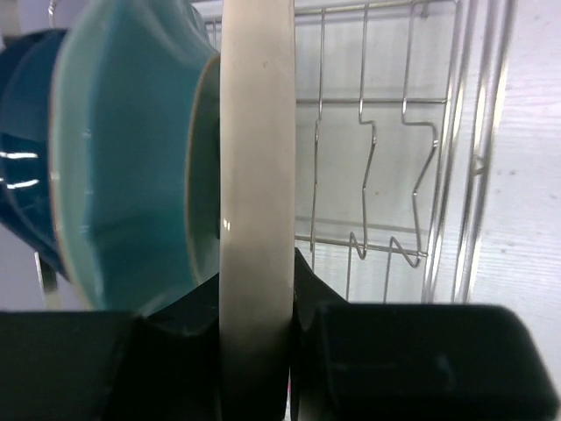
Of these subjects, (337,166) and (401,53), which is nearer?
(401,53)

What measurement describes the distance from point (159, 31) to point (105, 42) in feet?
0.094

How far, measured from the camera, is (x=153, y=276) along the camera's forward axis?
0.451ft

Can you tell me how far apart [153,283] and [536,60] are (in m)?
0.262

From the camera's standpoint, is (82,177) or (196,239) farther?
(196,239)

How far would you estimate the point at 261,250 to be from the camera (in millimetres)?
70

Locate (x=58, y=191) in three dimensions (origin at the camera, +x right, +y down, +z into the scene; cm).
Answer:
(-7.8, -0.8, 11.8)

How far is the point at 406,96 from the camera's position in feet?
0.812

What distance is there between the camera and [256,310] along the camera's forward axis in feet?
0.233

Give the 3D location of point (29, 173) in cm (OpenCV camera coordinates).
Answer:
(-14.2, -2.3, 18.9)

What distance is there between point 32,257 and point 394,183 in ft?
1.175

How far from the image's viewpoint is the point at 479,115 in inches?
9.24

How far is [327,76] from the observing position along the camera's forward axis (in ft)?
0.863

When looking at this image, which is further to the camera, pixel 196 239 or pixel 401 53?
pixel 401 53

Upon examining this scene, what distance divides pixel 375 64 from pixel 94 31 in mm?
193

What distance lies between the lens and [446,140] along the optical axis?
245 millimetres

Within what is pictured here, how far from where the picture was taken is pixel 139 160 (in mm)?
123
